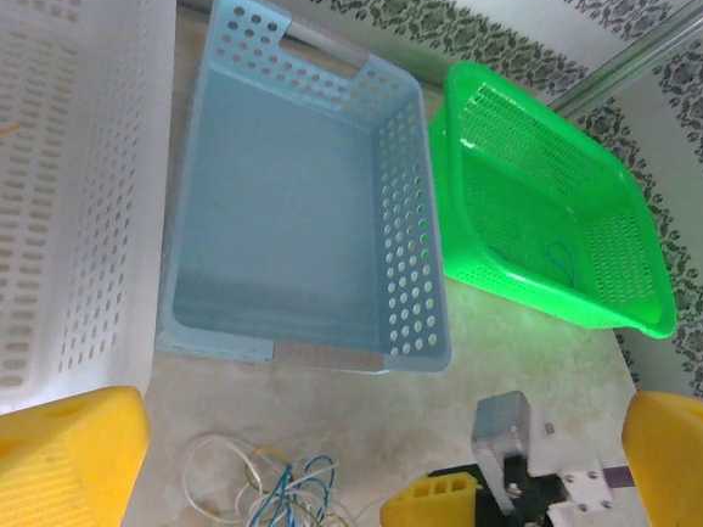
(1) Gust hitting the white basket at (88,9) on its centre-facing side: would it move right or left in the photo?
Solution: left
(2) Imagine wiping the image blank with a sideways stroke beginning at the right border. Does the white basket at (88,9) vanish ahead of the centre point?
Solution: no
